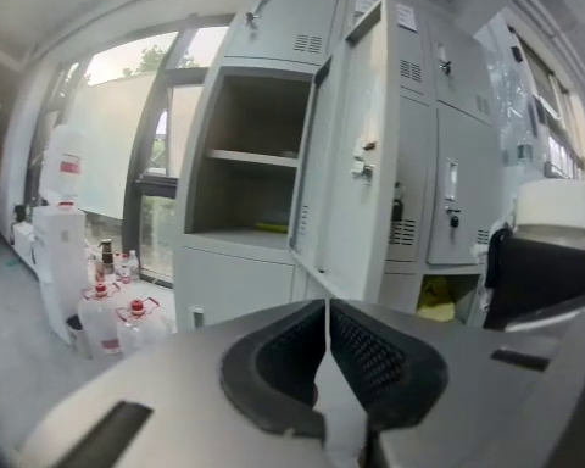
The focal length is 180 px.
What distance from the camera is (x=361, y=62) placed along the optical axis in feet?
0.59

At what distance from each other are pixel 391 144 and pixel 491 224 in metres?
0.55

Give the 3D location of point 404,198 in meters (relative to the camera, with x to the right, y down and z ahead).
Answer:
(0.255, -0.079, 0.367)

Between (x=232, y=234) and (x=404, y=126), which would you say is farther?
(x=232, y=234)

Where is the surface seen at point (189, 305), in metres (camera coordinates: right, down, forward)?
(-0.256, 0.179, 0.432)

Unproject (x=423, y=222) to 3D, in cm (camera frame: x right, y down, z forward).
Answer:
(31.2, -2.0, 37.2)

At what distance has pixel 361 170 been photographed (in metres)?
0.17

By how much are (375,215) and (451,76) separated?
61.9 cm

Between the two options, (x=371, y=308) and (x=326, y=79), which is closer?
(x=371, y=308)

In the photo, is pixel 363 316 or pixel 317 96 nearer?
pixel 363 316

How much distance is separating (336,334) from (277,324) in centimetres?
4.5

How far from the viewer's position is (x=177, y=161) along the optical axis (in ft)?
3.83

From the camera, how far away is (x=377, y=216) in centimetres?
14.9

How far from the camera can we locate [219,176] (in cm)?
52.7

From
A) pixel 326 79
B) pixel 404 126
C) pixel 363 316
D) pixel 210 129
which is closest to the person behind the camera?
pixel 363 316

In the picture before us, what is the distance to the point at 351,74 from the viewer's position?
0.21 m

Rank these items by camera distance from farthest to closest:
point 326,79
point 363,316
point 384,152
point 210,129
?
point 210,129
point 326,79
point 384,152
point 363,316

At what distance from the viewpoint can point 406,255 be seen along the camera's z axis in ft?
1.27

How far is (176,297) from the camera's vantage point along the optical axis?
0.43m

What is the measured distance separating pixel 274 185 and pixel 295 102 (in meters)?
0.36

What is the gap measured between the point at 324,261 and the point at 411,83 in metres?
0.51

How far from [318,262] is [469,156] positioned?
512mm

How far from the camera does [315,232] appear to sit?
0.895ft
